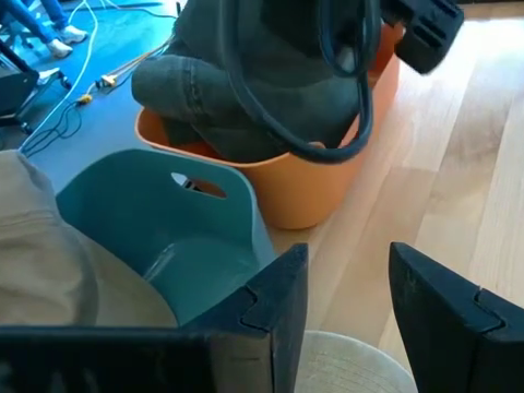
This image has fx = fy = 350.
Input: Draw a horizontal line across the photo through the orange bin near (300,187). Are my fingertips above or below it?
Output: Below.
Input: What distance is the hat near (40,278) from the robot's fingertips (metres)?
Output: Approximately 0.217 m.
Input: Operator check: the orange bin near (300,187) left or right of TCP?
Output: Left.
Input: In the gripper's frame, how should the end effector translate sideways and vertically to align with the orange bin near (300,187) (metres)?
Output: 0.018 m left, then 0.035 m down.
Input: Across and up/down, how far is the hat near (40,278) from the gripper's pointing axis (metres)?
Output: 0.182 m left, then 0.068 m down.
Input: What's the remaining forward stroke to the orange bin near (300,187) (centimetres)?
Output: Approximately 18.3 cm.
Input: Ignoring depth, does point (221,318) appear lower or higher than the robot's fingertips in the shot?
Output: Lower.
